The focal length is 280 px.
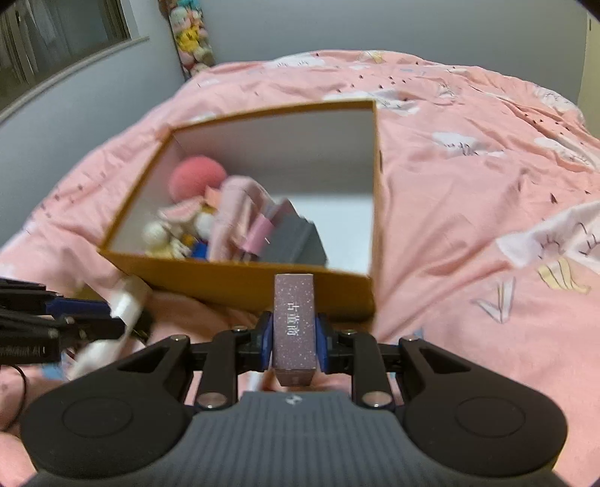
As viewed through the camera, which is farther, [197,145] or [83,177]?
[83,177]

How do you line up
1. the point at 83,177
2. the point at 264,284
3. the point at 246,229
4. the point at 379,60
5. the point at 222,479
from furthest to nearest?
the point at 379,60
the point at 83,177
the point at 246,229
the point at 264,284
the point at 222,479

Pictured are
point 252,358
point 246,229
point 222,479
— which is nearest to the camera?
point 222,479

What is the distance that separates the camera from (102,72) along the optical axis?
1.206 meters

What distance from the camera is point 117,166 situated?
55.0 cm

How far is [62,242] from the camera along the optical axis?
289mm

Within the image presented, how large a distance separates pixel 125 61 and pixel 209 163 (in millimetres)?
1884

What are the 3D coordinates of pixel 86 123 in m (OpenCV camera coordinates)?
(-1.316, -0.808, 1.227)

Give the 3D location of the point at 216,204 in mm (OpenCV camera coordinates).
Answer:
(-93, -55, 302)

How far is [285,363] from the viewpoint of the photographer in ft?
0.360

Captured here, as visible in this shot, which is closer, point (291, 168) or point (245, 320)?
point (245, 320)

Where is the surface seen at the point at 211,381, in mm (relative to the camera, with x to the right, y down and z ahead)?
(-22, 33, 64)

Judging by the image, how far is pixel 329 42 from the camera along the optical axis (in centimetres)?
153.8

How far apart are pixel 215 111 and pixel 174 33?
5.694 ft

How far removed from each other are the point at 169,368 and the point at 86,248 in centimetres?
34.5

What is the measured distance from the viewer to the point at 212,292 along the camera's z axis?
0.273 metres

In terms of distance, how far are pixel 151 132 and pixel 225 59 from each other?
1.625 m

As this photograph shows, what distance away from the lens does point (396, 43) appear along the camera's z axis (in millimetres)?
1433

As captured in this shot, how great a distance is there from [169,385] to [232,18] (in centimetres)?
222.0

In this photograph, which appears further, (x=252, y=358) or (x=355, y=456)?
(x=252, y=358)

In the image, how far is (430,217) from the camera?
0.279 m

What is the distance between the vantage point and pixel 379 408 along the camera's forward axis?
5.6 cm

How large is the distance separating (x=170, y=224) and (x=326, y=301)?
8.77 inches
